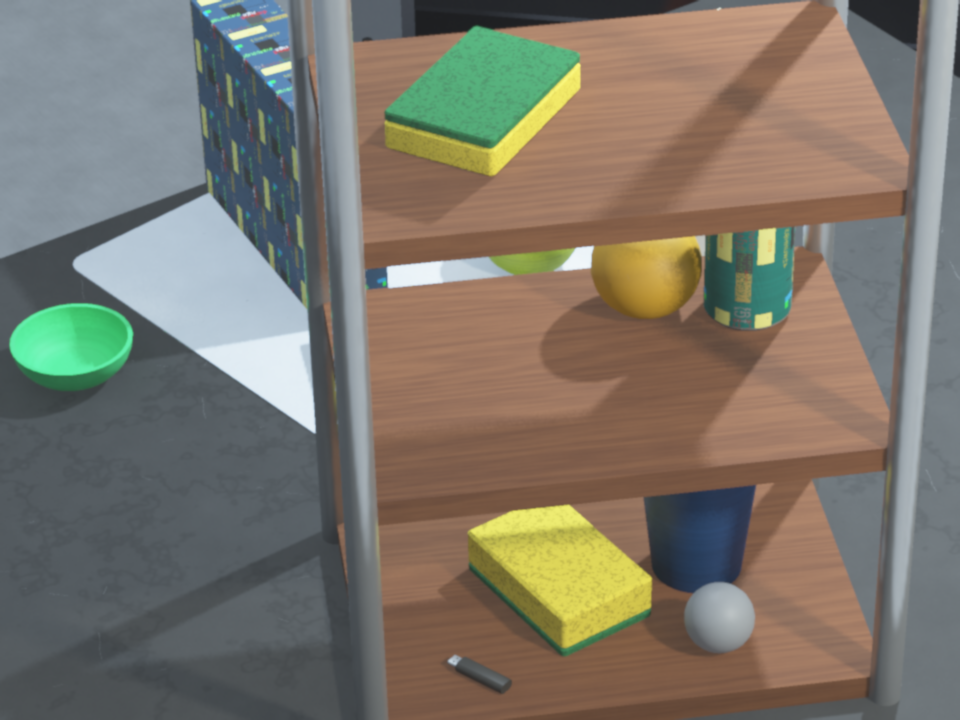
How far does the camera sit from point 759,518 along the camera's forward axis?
1.934 metres

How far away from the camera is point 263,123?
2.124 m

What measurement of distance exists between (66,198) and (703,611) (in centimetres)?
198.1

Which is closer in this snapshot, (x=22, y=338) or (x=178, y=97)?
(x=22, y=338)

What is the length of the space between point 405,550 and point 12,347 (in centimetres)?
34.7

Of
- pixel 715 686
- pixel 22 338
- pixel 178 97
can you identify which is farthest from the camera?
pixel 178 97

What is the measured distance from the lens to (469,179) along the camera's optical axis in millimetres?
1622

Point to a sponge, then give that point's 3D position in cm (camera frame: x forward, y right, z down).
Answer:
(482, 100), at (164.1, 0.1, -14.2)

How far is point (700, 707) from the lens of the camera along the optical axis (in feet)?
5.923

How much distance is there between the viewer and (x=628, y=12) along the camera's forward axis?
133.79 inches

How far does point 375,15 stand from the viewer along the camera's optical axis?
10.467 ft

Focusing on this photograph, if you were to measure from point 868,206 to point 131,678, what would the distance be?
0.560 m

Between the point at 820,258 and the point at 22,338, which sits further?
the point at 22,338

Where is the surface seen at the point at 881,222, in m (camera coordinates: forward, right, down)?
(2.237, 0.299, -0.102)

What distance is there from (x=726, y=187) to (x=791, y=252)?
0.595 feet

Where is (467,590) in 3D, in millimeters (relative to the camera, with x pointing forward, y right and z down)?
(1883, -8, 144)

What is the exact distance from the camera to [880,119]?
1.663 metres

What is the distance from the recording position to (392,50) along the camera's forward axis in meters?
1.734
